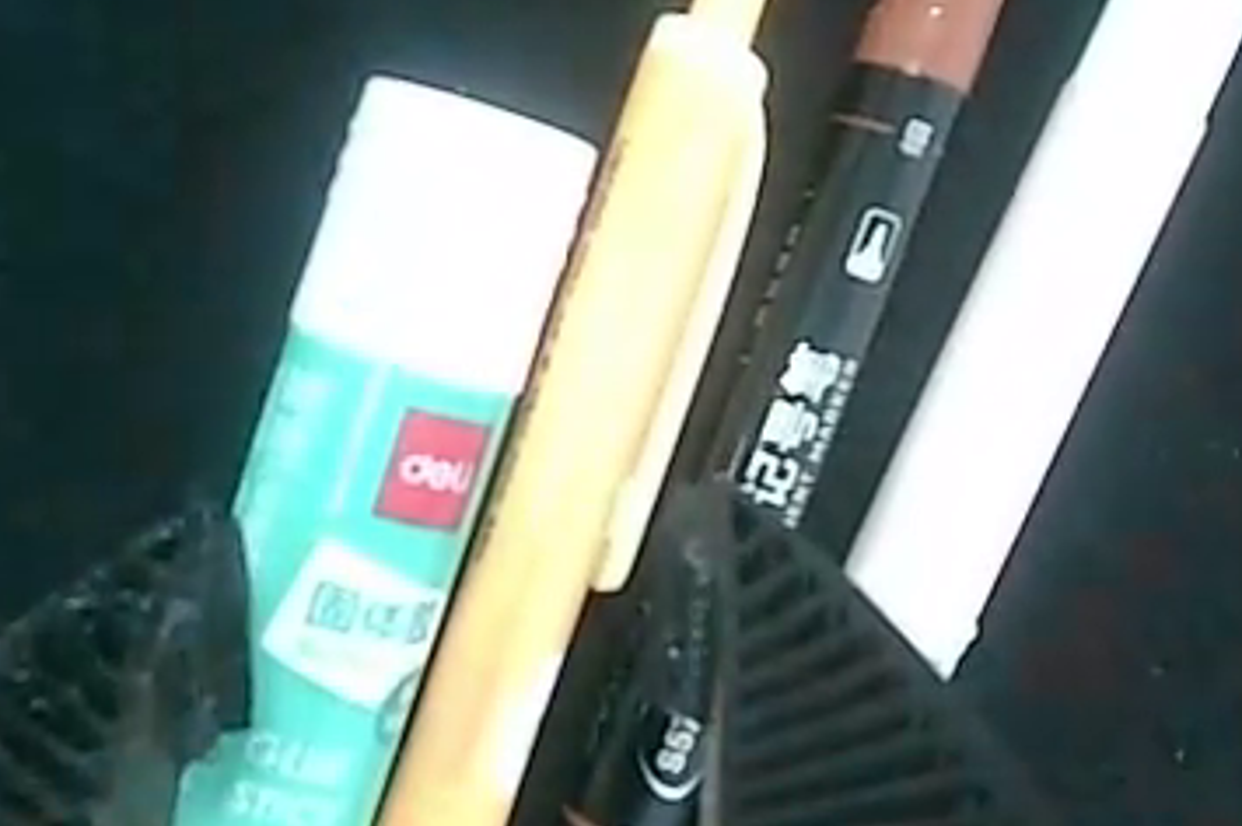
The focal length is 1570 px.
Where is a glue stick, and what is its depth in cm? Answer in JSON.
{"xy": [369, 579], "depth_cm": 12.2}
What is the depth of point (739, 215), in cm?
13.1
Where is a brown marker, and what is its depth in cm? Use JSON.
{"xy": [900, 155], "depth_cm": 13.4}
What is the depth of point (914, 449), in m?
0.138
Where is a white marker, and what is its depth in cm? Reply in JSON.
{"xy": [1065, 292], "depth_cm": 13.3}
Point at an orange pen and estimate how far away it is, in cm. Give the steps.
Position in the image: (603, 509)
Opposite edges: (471, 546), (589, 590)
Span in pixels = √((589 − 471)² + (590 − 546)²) = 126 px
True span ≈ 1.1 cm
Depth = focal length × true span ÷ span in pixels = 1570 × 1.1 ÷ 126 = 13.7 cm
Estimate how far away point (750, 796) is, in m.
0.098
